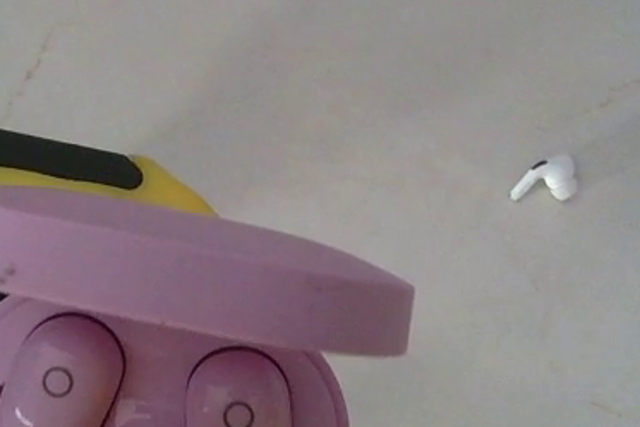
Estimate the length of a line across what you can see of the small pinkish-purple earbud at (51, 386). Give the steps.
Physical span ≈ 1.4 cm
Edges: (12, 369), (106, 410)
Apparent span = sqrt((106 - 12)^2 + (410 - 369)^2) = 103 px
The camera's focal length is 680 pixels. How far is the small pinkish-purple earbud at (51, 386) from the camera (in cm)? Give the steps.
Depth = focal length * physical span / apparent span = 680 * 1.4 / 103 = 9.2 cm
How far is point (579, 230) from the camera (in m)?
0.333
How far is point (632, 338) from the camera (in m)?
0.314
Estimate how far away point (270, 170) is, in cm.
40.8
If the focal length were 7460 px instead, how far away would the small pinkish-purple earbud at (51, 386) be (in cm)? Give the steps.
Depth = focal length * physical span / apparent span = 7460 * 1.4 / 103 = 101.4 cm
